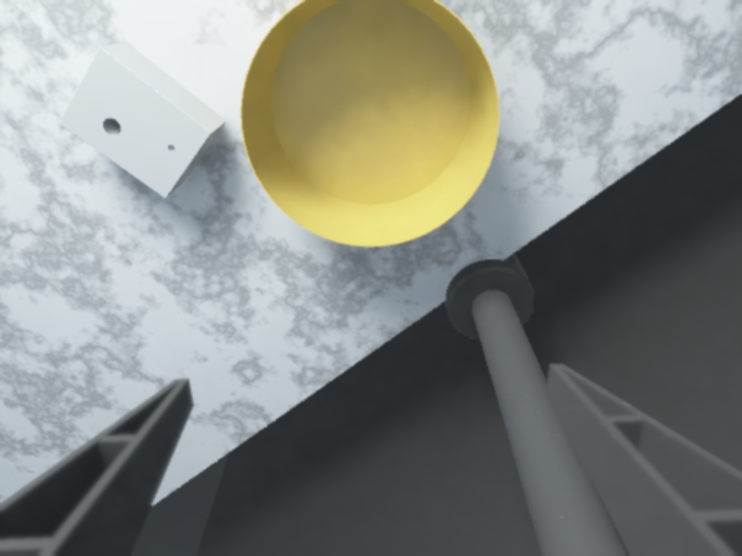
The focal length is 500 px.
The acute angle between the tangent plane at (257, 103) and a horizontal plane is 83 deg.
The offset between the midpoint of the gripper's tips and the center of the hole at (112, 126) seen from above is 211 mm.
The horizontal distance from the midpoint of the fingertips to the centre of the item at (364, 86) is 7 mm.
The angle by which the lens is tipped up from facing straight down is 29 deg.
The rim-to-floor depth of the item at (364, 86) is 73 mm.
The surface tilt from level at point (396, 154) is 0 deg.
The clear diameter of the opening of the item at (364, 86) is 188 mm.
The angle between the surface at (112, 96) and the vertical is 90 deg.
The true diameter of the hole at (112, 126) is 14 mm.
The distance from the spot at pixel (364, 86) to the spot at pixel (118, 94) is 195 mm.
